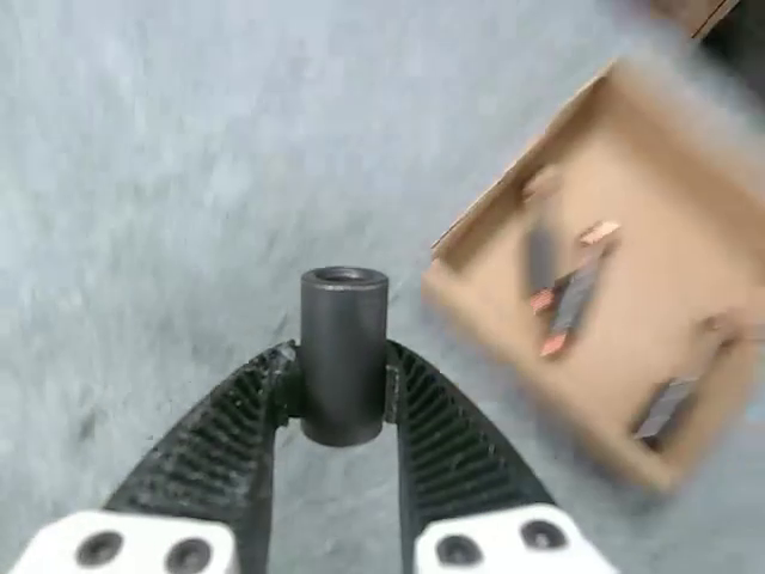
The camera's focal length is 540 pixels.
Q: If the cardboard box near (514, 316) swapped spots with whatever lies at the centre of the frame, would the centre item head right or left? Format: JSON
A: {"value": "right"}
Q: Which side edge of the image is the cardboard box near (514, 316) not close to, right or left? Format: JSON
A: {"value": "left"}
